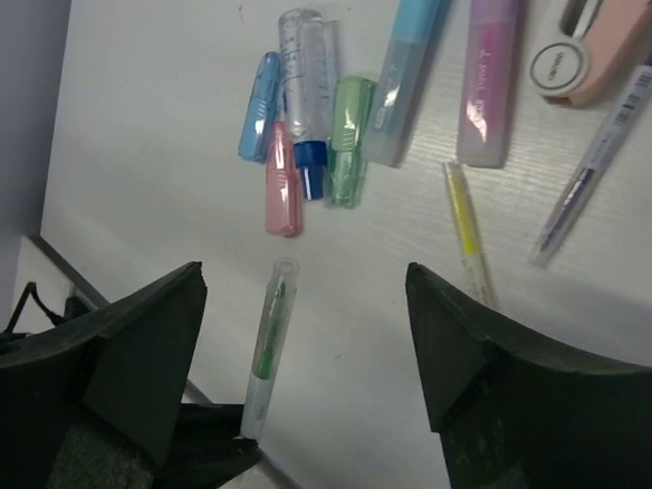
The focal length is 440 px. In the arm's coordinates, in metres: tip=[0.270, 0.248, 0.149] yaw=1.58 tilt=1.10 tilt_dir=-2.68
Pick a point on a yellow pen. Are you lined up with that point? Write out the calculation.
Yellow pen: pixel (461, 207)
Going straight down, the gripper lands at: (460, 262)
Gap right in the picture ≈ 0.002 m
Gap up in the picture ≈ 0.031 m
Picture right, in the arm's axes = (cos(yaw), sin(yaw)) = (cos(1.58), sin(1.58)) = (-0.009, 1.000)
Picture up, in the arm's axes = (-sin(yaw), cos(yaw)) = (-1.000, -0.009)
Move = gap right × picture right + gap up × picture up = 0.002 × (-0.009, 1.000) + 0.031 × (-1.000, -0.009) = (-0.031, 0.002) m
New position = tip + move = (0.270, 0.248) + (-0.031, 0.002) = (0.239, 0.250) m
Distance to move = √((-0.031)² + 0.002²) = 0.031 m
Lined up (within 0.02 m)? 0.031 ≥ 0.02, so no
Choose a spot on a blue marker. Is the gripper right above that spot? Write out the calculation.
Blue marker: pixel (260, 117)
Going straight down, the gripper lands at: (460, 262)
Gap right in the picture ≈ -0.149 m
Gap up in the picture ≈ 0.106 m
Picture right, in the arm's axes = (cos(yaw), sin(yaw)) = (cos(1.58), sin(1.58)) = (-0.009, 1.000)
Picture up, in the arm's axes = (-sin(yaw), cos(yaw)) = (-1.000, -0.009)
Move = gap right × picture right + gap up × picture up = -0.149 × (-0.009, 1.000) + 0.106 × (-1.000, -0.009) = (-0.105, -0.150) m
New position = tip + move = (0.270, 0.248) + (-0.105, -0.150) = (0.165, 0.098) m
Distance to move = √((-0.105)² + (-0.150)²) = 0.183 m
Lined up (within 0.02 m)? 0.183 ≥ 0.02, so no
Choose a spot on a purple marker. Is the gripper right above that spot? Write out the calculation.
Purple marker: pixel (483, 132)
Going straight down, the gripper lands at: (460, 262)
Gap right in the picture ≈ 0.019 m
Gap up in the picture ≈ 0.068 m
Picture right, in the arm's axes = (cos(yaw), sin(yaw)) = (cos(1.58), sin(1.58)) = (-0.009, 1.000)
Picture up, in the arm's axes = (-sin(yaw), cos(yaw)) = (-1.000, -0.009)
Move = gap right × picture right + gap up × picture up = 0.019 × (-0.009, 1.000) + 0.068 × (-1.000, -0.009) = (-0.068, 0.018) m
New position = tip + move = (0.270, 0.248) + (-0.068, 0.018) = (0.202, 0.266) m
Distance to move = √((-0.068)² + 0.018²) = 0.070 m
Lined up (within 0.02 m)? 0.070 ≥ 0.02, so no
